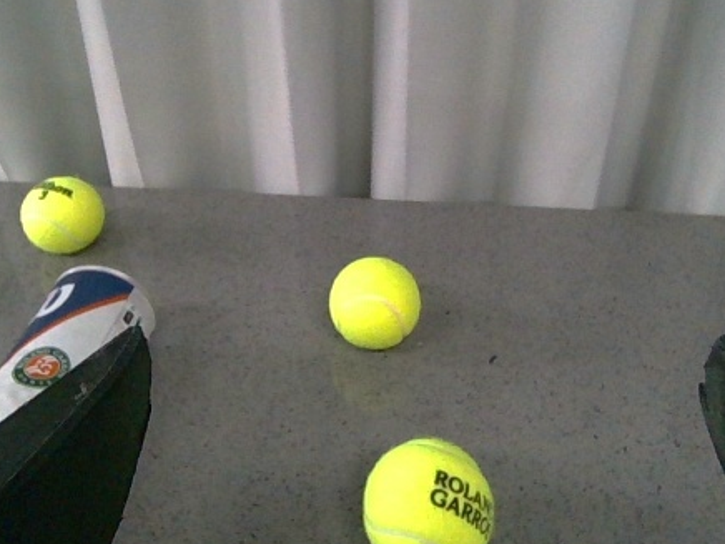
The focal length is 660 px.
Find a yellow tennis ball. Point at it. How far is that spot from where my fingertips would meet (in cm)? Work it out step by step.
Where the fingertips would meet: at (413, 349), depth ≈ 10.0 cm
Yellow tennis ball: at (429, 499), depth ≈ 32.0 cm
Ahead = object depth - fingertip depth = 32.0 - 10.0 = 22.0 cm
Right of the fingertips ≈ 2.5 cm
Down from the fingertips ≈ 12.2 cm
Total distance = √(ahead² + right² + down²) = √(22.0² + 2.5² + 12.2²) = 25.3 cm
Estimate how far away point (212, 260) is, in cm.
60.2
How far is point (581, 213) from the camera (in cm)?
67.9
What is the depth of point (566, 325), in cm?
52.8
